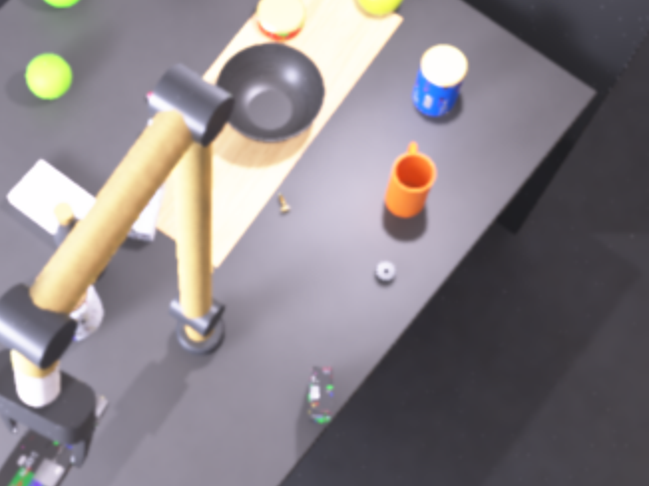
Weighing the bowl near (273, 90) against the spot at pixel (466, 483) for camera distance, the nearer is the bowl near (273, 90).
distance from the mug near (415, 178) to the spot at pixel (307, 124) is roughly 0.20 metres
Measured from the camera, the can near (438, 80) is 1.67 metres away.
The bowl near (273, 90) and the can near (438, 80) sit about 0.29 metres from each other.
The distance from the camera to the mug near (415, 178) is 1.70 metres.
